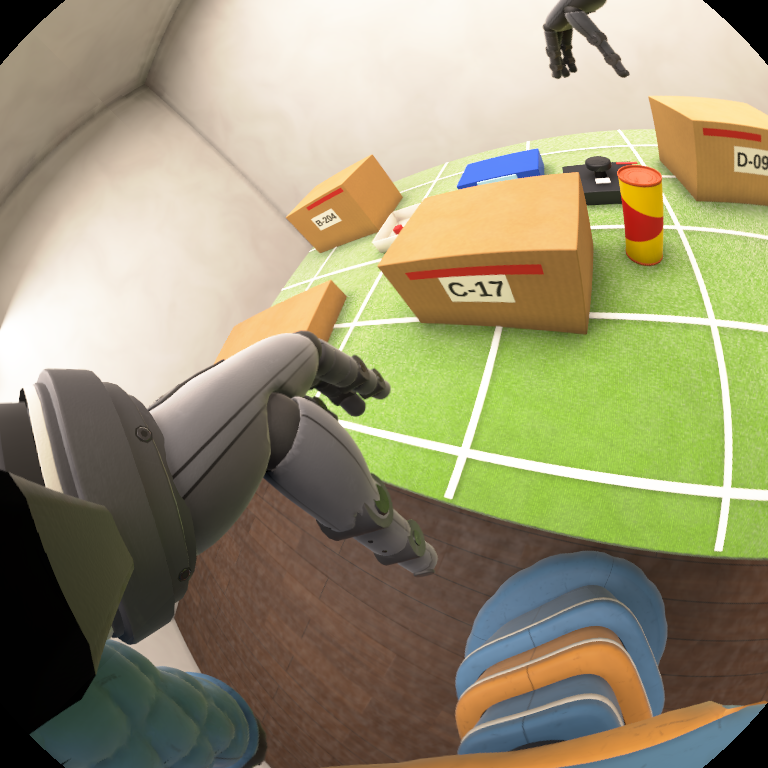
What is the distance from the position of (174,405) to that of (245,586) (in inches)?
72.86

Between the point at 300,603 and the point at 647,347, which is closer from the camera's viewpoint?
the point at 647,347

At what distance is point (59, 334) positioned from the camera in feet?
3.33

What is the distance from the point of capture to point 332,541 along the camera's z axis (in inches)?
47.04

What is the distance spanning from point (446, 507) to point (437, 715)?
2.686 ft

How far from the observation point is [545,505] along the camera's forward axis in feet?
0.81

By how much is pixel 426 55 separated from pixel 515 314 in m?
1.45

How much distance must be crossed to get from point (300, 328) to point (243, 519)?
61.69 inches

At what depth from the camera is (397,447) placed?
0.39 meters

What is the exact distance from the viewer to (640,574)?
0.43m

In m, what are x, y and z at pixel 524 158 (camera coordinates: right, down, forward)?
(0.322, -0.517, 0.501)

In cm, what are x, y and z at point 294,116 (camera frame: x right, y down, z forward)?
(-53.8, -160.8, 124.5)

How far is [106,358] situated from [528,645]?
7.385 feet

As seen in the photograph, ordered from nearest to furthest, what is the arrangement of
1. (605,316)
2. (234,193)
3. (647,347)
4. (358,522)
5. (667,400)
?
(358,522)
(667,400)
(647,347)
(605,316)
(234,193)

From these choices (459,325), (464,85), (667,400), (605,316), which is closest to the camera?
(667,400)

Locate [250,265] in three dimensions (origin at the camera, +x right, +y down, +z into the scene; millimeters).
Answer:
(-1011, -897, 2004)

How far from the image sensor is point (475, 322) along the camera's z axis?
0.41 m

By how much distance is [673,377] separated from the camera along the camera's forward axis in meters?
0.22

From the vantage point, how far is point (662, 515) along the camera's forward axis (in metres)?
0.17

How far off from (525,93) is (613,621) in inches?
69.10

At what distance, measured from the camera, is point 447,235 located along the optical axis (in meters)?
0.34

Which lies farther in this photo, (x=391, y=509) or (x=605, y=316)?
(x=605, y=316)
